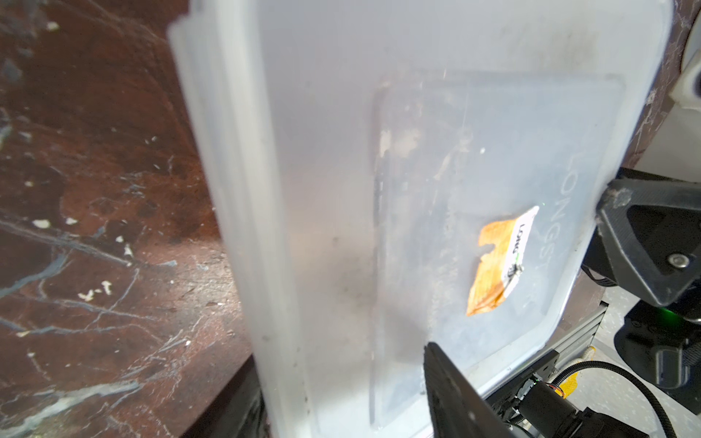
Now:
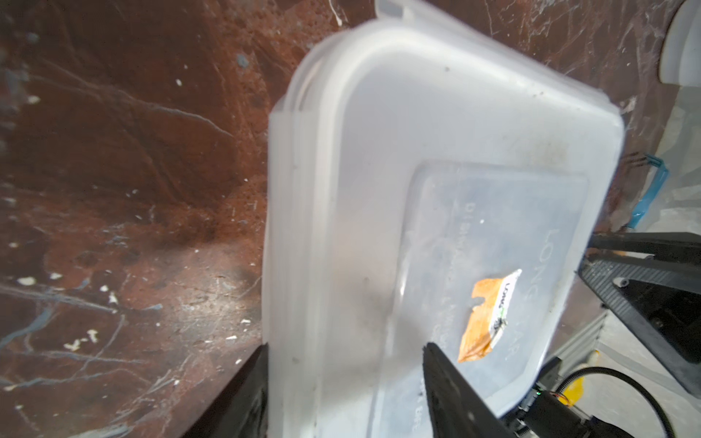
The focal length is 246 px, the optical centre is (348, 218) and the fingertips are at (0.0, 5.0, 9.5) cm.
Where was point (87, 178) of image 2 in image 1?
[105, 119]
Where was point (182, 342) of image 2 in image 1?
[194, 303]
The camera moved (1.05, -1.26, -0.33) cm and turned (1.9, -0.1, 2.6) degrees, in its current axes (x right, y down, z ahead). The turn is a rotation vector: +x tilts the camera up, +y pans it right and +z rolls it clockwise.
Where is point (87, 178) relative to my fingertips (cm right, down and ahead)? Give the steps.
Same point in image 1: (105, 119)
Lens distortion: small, but non-square pixels can throw off triangulation
Estimated depth ≈ 9.5 cm
Right of the camera = (x - centre x) × depth / focal length = (87 - 348) × 9.5 / 246 = -10.1 cm
Down from the camera = (y - centre y) × depth / focal length = (178 - 218) × 9.5 / 246 = -1.5 cm
Offset = (right, down, depth) - fingertips = (-10.1, -1.5, 9.5) - (0.0, 5.0, 9.5) = (-10.1, -6.5, 0.0) cm
Between the fingers? no
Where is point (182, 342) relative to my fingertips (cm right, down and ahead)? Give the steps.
Same point in image 1: (194, 303)
Lens distortion: small
Corrected for the turn = (194, 303) rotated by (-1.9, 0.1, -2.6) degrees = (197, 319)
Disparity in y = 319 - 342 = -23 px
Pixels from centre = 319 - 218 = 101 px
Depth = (focal length × move down - pixels from centre × move ahead) / disparity = (246 × (-1.26) - 101 × (-0.33)) / (-23) = (-309.96 - (-33.33)) / (-23) = -276.63 / (-23) = 12.0 cm
Right of the camera ≈ -8.2 cm
Down from the camera ≈ 5.7 cm
Offset = (right, down, depth) - fingertips = (-8.2, 5.7, 12.0) - (0.0, 5.0, 9.5) = (-8.2, 0.7, 2.5) cm
Between the fingers? no
